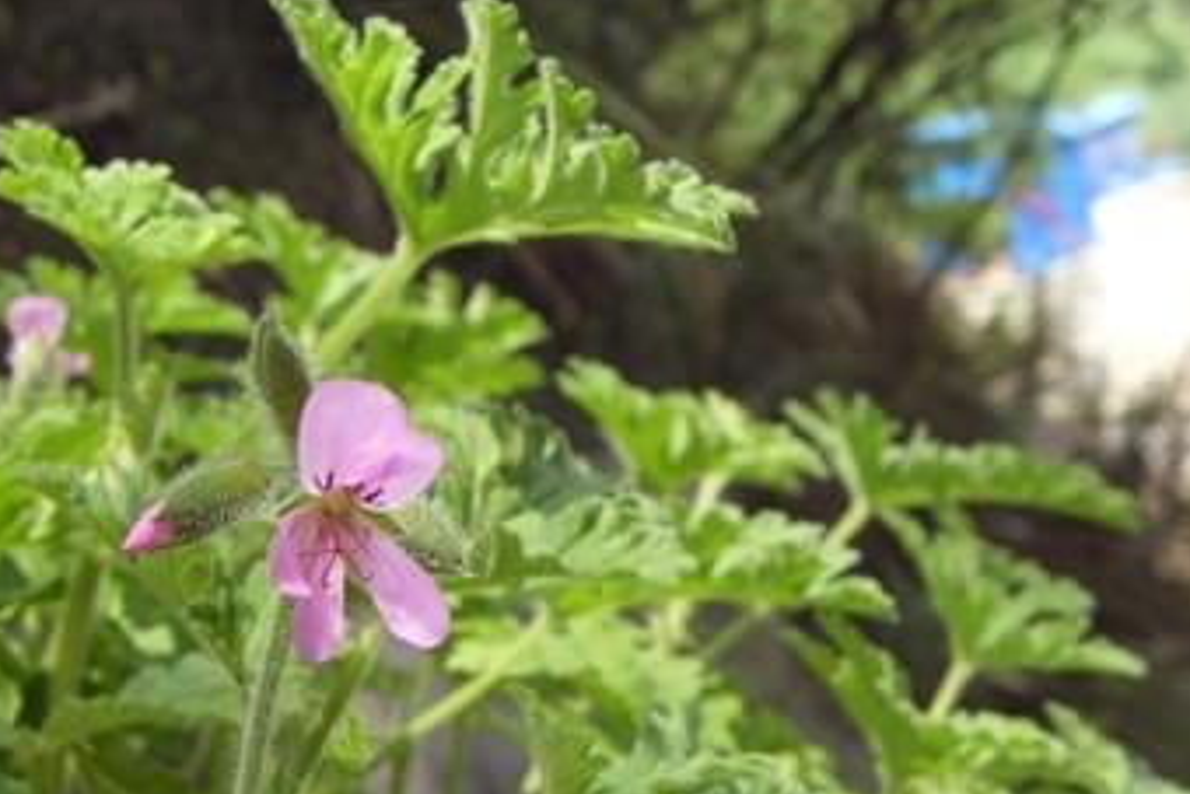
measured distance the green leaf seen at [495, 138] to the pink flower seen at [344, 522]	3.0 inches.
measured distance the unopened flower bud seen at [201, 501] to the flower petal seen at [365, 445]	0.7 inches.
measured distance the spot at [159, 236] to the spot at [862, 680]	4.8 inches.
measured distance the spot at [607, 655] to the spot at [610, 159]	3.6 inches.
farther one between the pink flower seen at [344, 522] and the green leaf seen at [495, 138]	The green leaf.
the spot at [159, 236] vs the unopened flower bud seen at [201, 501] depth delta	2.2 inches.
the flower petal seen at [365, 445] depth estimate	11.9 inches.
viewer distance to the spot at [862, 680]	16.5 inches.
